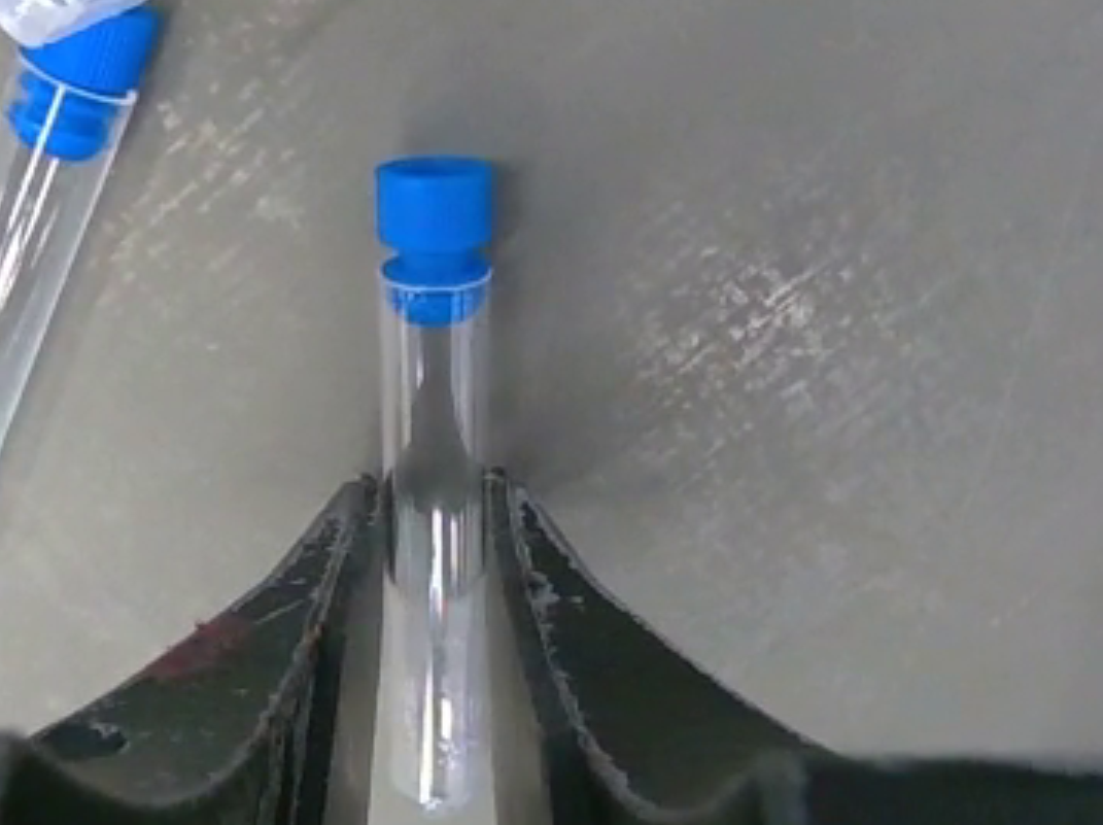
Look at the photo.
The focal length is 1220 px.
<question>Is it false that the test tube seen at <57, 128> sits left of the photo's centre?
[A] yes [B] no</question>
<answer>B</answer>
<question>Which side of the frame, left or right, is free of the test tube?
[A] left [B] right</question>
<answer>B</answer>
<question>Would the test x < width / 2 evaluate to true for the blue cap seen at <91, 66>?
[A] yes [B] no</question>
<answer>A</answer>
